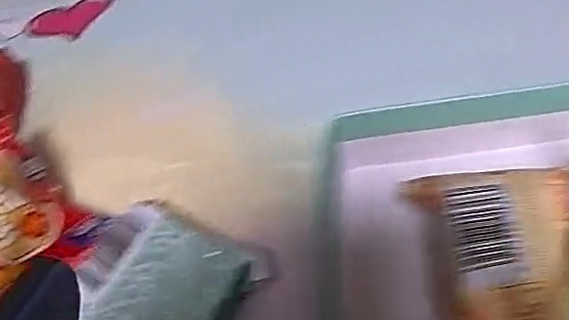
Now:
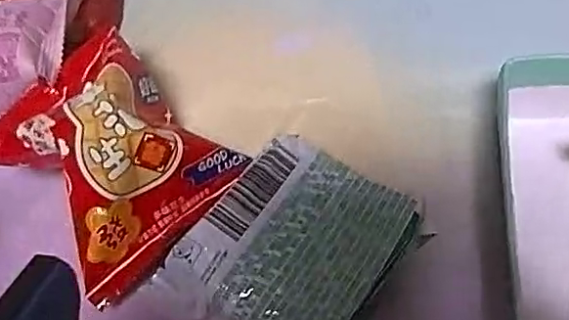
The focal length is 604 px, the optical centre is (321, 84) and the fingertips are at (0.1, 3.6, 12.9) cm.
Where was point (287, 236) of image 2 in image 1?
[135, 288]
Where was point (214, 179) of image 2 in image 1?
[88, 242]
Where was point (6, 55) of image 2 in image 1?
out of view
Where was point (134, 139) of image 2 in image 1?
[19, 214]
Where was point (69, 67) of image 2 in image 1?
out of view
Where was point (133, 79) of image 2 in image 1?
[21, 161]
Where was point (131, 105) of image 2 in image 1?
[19, 184]
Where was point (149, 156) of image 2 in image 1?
[31, 227]
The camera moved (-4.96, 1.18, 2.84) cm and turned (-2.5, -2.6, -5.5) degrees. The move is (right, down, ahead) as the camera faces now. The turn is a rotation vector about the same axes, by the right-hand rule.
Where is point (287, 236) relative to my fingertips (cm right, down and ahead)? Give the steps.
Same point in image 1: (135, 288)
Lens distortion: too large to triangulate
Depth ≈ 16.1 cm
Right of the camera = (x - centre x) × depth / focal length = (287 - 321) × 16.1 / 604 = -0.9 cm
Down from the camera = (y - centre y) × depth / focal length = (236 - 84) × 16.1 / 604 = 4.1 cm
From the fingertips = (right, down, depth) - fingertips = (-0.9, 4.1, 16.1) - (0.1, 3.6, 12.9) = (-1.0, 0.5, 3.2) cm
Between the fingers? no
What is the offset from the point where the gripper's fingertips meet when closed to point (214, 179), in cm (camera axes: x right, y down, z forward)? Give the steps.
Same point in image 1: (88, 242)
Lens distortion: too large to triangulate
Depth ≈ 19.2 cm
Right of the camera = (x - centre x) × depth / focal length = (214 - 321) × 19.2 / 604 = -3.4 cm
Down from the camera = (y - centre y) × depth / focal length = (179 - 84) × 19.2 / 604 = 3.0 cm
From the fingertips = (right, down, depth) - fingertips = (-3.4, 3.0, 19.2) - (0.1, 3.6, 12.9) = (-3.5, -0.6, 6.3) cm
Between the fingers? no
